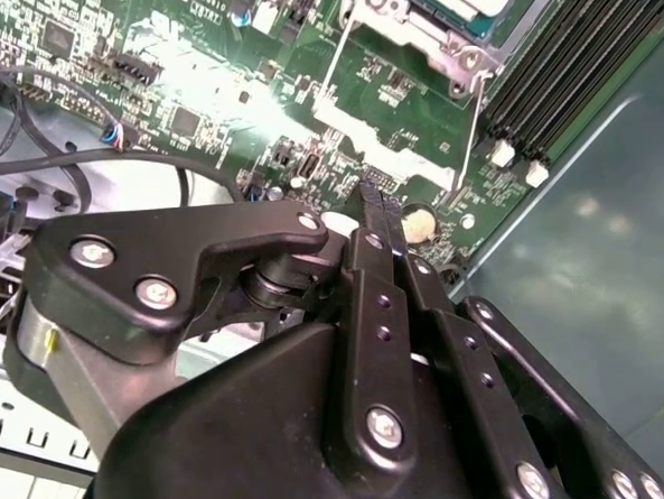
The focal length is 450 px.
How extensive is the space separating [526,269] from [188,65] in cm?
17.8

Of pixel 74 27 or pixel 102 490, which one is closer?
pixel 102 490

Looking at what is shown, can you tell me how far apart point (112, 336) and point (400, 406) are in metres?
0.045

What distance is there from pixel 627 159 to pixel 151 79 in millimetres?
204

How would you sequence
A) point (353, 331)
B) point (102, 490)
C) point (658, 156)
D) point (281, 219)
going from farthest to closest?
1. point (658, 156)
2. point (281, 219)
3. point (353, 331)
4. point (102, 490)

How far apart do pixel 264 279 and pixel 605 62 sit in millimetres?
179

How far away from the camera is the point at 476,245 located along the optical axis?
242mm

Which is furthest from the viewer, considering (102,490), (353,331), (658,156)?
(658,156)

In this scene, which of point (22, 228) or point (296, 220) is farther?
point (22, 228)

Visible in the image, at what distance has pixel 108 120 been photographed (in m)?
0.195

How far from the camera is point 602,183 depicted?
0.609 ft

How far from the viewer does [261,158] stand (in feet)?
0.703

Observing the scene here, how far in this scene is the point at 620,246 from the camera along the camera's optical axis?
0.195 metres

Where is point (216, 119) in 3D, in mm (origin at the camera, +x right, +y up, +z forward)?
(-53, 60, 204)

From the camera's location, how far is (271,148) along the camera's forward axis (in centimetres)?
21.2

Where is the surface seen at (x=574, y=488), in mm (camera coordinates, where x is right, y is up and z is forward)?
(46, -46, 83)

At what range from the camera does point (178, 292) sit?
0.241 feet

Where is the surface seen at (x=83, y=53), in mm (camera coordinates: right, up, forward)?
(-106, 83, 188)

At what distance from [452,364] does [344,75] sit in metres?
0.146

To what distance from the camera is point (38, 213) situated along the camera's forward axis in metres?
0.232

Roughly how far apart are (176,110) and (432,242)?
0.143 m

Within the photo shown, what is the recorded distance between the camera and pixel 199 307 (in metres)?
0.096

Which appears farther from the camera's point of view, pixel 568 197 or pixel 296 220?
pixel 568 197
